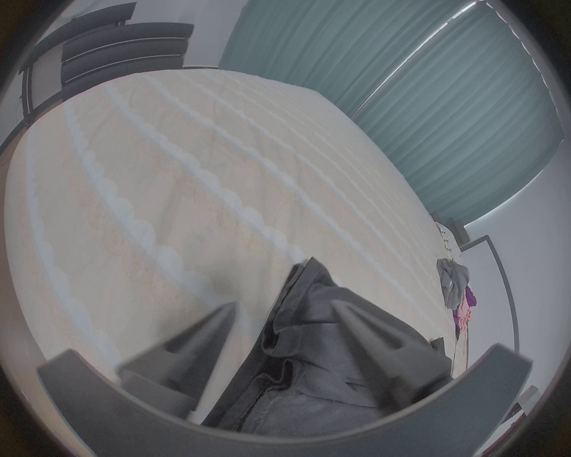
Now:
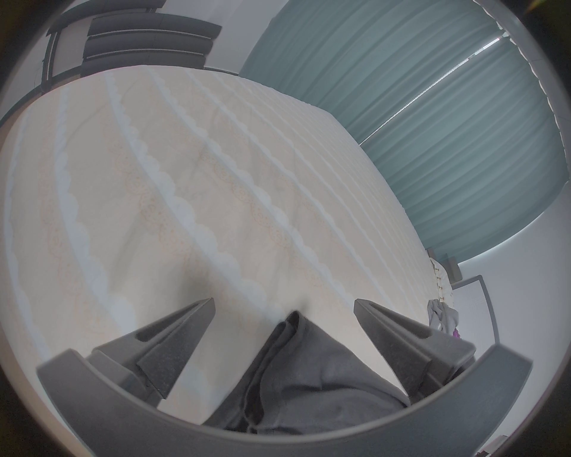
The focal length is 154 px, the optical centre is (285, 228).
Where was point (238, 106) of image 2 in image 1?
[232, 96]
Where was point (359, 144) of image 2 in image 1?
[351, 116]
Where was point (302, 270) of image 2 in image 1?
[312, 220]
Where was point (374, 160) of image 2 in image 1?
[367, 131]
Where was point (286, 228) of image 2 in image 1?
[293, 188]
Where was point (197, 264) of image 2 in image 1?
[227, 216]
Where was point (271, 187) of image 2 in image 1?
[275, 158]
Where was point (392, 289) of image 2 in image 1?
[397, 243]
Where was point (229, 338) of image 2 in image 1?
[261, 272]
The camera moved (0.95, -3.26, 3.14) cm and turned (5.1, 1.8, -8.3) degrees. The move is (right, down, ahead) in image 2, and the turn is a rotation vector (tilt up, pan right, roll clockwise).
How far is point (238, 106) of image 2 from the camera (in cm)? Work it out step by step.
Match in image 1: (232, 96)
Lens distortion: too large to triangulate
Depth ~ 23.4 cm
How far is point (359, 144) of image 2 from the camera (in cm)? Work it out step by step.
Match in image 1: (351, 116)
Lens distortion: too large to triangulate
Depth ~ 121.1 cm
